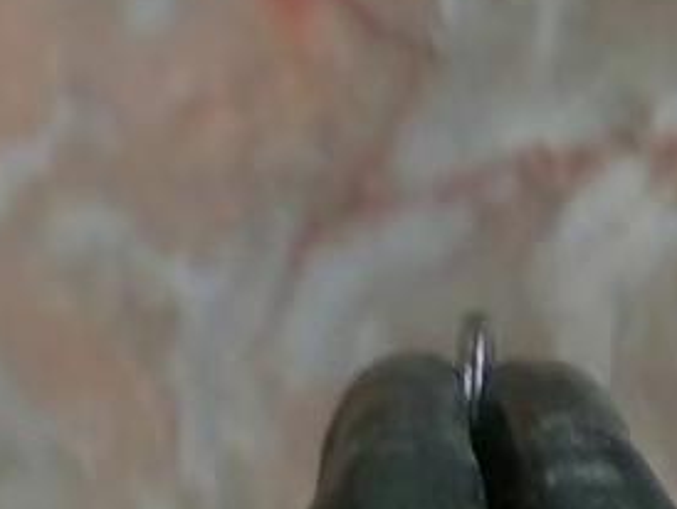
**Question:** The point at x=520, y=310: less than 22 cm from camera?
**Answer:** no

